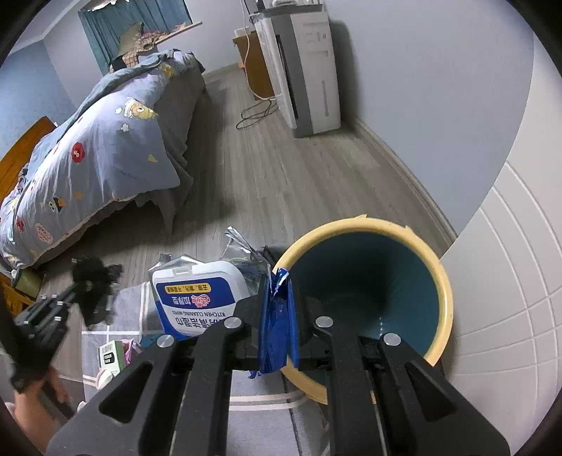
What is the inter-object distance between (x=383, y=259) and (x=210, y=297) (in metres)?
0.30

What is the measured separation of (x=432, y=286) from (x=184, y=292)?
0.31 m

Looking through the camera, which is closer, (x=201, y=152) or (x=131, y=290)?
(x=131, y=290)

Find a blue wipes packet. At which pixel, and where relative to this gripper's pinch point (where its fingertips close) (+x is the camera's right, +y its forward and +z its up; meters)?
[196,297], offset (-0.058, 0.008, -0.011)

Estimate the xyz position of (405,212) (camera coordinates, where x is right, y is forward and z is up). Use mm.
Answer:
(398, 592, 55)

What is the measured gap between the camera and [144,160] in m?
0.55

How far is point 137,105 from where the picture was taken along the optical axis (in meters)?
0.48

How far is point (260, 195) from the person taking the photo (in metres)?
0.76

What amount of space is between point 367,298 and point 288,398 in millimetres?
291

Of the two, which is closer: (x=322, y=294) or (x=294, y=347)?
(x=294, y=347)

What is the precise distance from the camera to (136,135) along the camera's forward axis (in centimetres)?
49.9

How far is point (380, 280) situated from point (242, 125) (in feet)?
3.55

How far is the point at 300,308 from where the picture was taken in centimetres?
8.7

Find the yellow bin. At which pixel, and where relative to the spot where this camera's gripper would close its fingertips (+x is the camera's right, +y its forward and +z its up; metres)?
(372,224), offset (0.137, 0.169, 0.044)

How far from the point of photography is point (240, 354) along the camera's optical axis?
0.06 meters

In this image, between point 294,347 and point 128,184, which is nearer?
point 294,347

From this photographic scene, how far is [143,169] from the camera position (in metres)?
0.56

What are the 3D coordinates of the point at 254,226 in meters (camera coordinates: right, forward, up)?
(-0.078, 0.687, 0.011)

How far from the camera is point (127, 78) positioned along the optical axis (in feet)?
1.79

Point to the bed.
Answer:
(105, 147)
